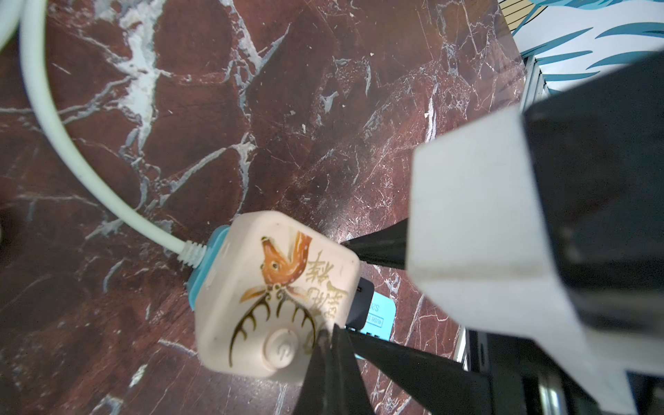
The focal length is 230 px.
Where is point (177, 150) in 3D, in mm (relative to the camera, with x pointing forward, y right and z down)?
(152, -101, -34)

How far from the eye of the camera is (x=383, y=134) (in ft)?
0.836

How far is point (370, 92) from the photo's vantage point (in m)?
0.249

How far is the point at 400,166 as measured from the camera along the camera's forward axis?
0.876ft

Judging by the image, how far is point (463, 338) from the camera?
12.24 inches

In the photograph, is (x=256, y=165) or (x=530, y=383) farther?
(x=256, y=165)

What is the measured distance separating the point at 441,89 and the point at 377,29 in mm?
124

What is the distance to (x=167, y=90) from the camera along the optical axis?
0.151m

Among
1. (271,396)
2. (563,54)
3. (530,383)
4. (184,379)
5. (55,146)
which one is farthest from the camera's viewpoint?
(563,54)

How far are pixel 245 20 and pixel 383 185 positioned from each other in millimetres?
181

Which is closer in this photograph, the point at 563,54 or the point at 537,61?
the point at 563,54

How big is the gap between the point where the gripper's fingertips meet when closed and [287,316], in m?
0.021

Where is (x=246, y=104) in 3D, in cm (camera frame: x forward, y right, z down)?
(17.7, -6.5, -7.3)

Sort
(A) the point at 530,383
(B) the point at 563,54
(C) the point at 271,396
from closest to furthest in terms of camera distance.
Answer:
(A) the point at 530,383 < (C) the point at 271,396 < (B) the point at 563,54

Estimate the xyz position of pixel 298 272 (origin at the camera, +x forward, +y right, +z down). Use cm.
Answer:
(9.4, -1.3, 2.5)

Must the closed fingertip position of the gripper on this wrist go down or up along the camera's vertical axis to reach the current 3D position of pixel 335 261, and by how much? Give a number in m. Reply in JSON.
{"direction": "up", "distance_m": 0.028}

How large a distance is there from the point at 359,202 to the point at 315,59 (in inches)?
5.19

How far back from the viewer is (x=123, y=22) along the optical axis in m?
0.141

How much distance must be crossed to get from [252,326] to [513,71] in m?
0.620

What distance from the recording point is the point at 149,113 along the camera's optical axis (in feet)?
0.476

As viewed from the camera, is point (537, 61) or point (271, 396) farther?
point (537, 61)

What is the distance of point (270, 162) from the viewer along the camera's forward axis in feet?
0.606

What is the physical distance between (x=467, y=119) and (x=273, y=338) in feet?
1.285

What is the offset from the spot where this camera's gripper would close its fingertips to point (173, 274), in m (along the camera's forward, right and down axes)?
(0.051, -0.099, -0.010)

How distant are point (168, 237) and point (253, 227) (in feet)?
0.277

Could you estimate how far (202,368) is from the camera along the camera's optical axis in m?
0.151

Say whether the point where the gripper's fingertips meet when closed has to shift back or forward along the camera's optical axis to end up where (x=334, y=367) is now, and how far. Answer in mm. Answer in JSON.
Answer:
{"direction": "back", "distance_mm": 21}
